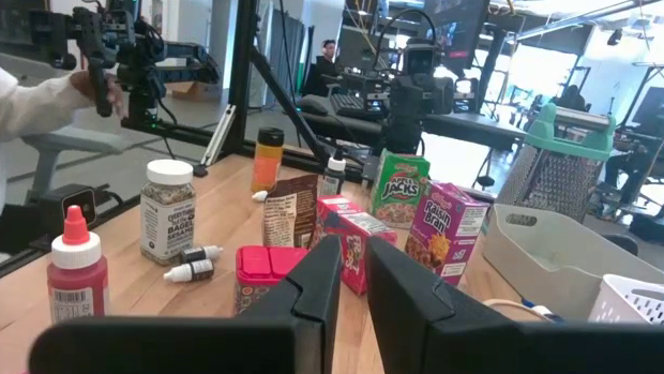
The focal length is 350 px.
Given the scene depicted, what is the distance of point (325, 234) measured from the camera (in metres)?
0.385

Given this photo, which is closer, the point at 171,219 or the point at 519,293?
the point at 171,219

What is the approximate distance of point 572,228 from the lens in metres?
0.546

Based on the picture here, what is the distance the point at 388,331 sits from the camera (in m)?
0.080

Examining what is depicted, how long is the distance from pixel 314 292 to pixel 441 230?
355 millimetres

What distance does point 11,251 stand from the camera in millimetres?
377

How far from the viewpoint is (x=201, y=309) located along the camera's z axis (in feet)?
1.071

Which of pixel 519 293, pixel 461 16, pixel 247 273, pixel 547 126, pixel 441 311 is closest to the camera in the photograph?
pixel 441 311

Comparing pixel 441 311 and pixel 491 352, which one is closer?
pixel 491 352

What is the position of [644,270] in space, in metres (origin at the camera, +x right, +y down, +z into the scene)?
(0.388, 0.104, 0.434)

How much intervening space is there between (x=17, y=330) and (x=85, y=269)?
105 mm

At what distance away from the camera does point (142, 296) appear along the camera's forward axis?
32.5cm

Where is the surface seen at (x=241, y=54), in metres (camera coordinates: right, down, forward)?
(-0.187, -0.274, 0.714)

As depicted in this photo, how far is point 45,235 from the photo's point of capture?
0.370 m

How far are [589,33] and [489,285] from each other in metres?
4.963

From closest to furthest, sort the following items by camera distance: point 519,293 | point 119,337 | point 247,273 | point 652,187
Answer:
point 119,337, point 247,273, point 519,293, point 652,187

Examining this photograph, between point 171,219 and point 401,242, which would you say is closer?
point 171,219

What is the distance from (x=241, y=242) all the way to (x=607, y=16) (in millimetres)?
5225

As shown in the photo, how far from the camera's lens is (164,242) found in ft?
1.210

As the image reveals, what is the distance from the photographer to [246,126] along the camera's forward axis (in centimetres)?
79.4

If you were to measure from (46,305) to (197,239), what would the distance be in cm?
16.5

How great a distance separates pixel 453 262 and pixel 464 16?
0.958 metres

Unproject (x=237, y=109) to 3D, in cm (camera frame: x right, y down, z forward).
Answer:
(-20.8, -16.8, 75.6)
